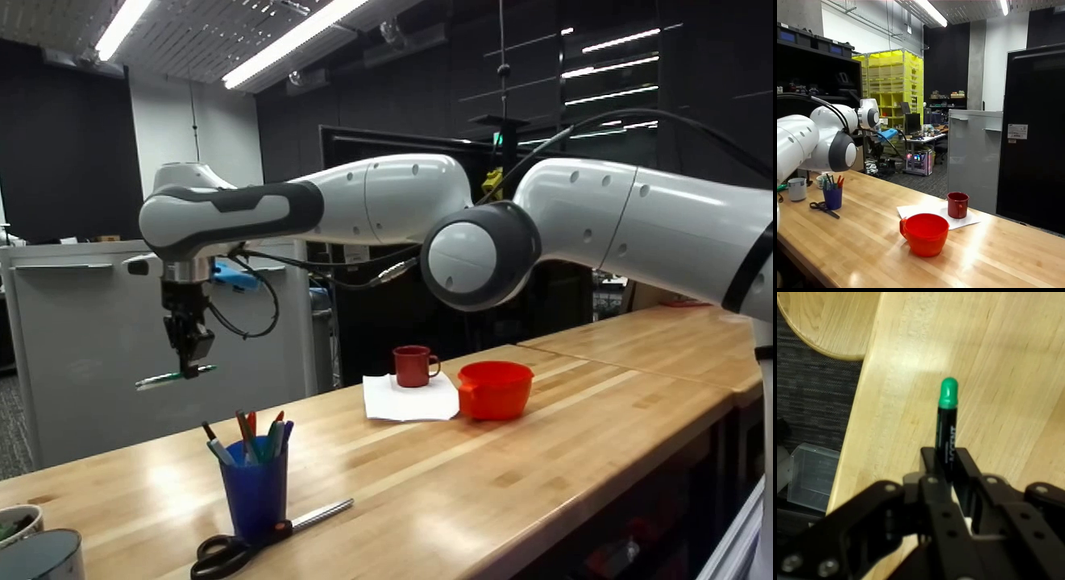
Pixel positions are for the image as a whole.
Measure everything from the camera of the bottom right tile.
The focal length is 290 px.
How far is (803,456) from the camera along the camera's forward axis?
1.459m

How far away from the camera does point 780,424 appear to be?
1.381 m

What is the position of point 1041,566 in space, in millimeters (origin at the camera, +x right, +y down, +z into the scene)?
(30, 33, 76)

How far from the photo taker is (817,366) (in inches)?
51.73

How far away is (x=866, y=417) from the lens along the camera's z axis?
309 mm

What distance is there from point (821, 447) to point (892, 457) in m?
1.227

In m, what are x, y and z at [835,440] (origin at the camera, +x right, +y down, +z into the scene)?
(-0.430, 0.023, 1.437)

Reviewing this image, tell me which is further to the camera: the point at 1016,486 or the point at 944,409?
the point at 1016,486

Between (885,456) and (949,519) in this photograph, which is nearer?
(949,519)

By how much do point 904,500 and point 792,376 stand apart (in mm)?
1393

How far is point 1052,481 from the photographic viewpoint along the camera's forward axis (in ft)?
1.001

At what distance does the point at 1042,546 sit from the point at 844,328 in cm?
60.0

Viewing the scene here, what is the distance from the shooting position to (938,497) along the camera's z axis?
11.3 centimetres

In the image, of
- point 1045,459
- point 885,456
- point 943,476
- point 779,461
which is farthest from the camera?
point 779,461

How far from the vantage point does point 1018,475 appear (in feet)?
1.006

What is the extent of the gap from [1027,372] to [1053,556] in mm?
222

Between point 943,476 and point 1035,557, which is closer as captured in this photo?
point 1035,557

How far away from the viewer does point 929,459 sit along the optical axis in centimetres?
15.2

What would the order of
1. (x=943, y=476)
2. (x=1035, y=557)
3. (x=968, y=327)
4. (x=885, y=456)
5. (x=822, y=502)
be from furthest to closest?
(x=822, y=502), (x=885, y=456), (x=968, y=327), (x=943, y=476), (x=1035, y=557)

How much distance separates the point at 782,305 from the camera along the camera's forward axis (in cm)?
58.5

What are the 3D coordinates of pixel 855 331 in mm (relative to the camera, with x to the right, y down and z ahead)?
(-134, -215, 592)

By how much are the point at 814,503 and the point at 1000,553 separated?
1.570m
